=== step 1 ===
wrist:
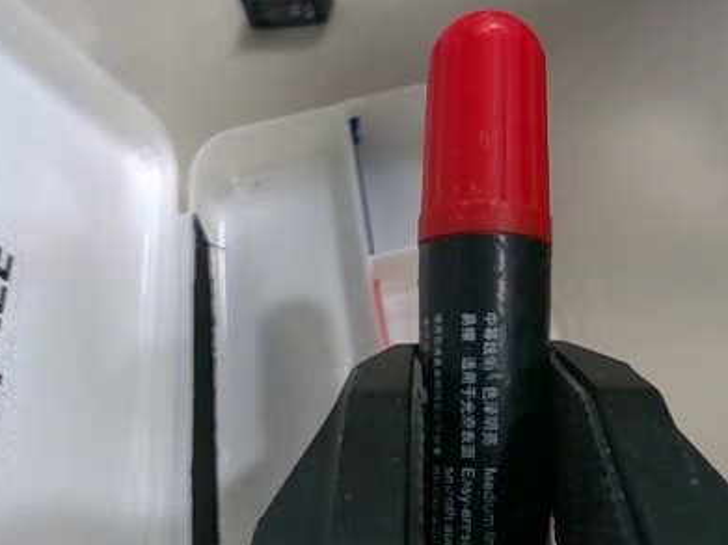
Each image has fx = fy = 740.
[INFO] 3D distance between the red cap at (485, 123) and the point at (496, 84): 0.6 centimeters
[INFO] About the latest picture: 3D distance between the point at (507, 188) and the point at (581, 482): 3.9 centimeters
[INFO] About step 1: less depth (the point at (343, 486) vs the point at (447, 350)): the point at (343, 486)
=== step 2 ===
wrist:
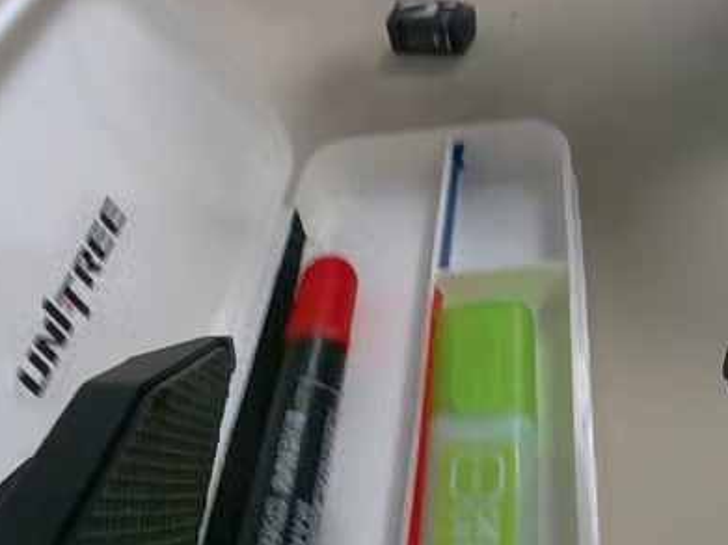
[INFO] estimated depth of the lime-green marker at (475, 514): 15.7 centimeters
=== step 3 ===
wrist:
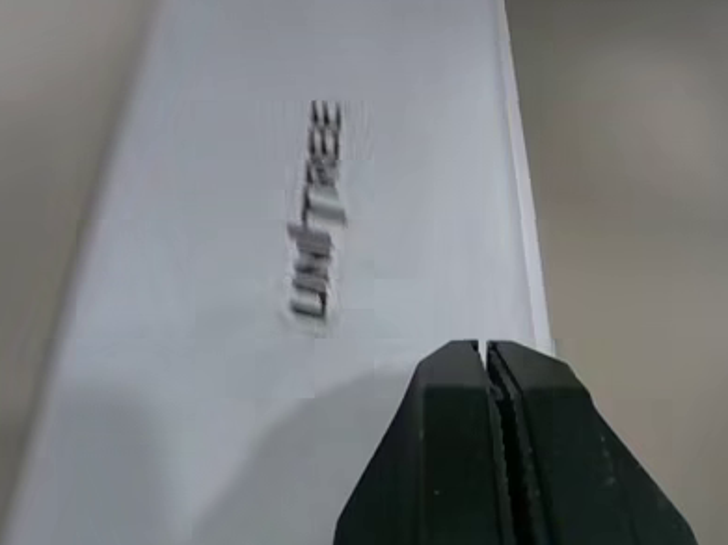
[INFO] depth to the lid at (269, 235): 11.5 centimeters
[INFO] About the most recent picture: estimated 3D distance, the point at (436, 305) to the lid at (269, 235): 2.8 centimeters
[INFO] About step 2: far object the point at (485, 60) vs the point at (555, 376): the point at (485, 60)
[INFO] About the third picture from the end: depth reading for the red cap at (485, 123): 9.7 centimeters
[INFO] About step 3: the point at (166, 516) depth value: 9.3 centimeters
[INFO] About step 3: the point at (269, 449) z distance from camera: 9.8 centimeters
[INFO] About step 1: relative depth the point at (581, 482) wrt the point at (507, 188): -2.2 centimeters
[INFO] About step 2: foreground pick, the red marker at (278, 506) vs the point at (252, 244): the red marker at (278, 506)
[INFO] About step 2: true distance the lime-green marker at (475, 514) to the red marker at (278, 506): 4.4 centimeters
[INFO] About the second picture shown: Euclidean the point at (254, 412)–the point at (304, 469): 2.3 centimeters
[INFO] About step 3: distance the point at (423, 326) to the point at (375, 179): 2.9 centimeters
